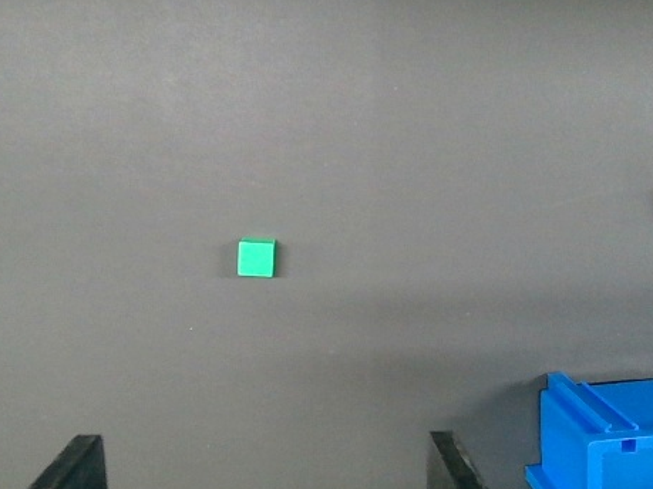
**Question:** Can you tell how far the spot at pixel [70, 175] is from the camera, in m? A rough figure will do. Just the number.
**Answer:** 0.58

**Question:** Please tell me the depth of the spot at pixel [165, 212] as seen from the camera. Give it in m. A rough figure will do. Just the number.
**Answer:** 0.59

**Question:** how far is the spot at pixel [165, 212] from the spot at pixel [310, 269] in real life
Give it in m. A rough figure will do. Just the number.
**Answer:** 0.17

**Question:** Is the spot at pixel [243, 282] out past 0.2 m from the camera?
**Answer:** Yes

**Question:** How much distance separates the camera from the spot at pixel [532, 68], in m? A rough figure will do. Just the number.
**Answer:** 0.58

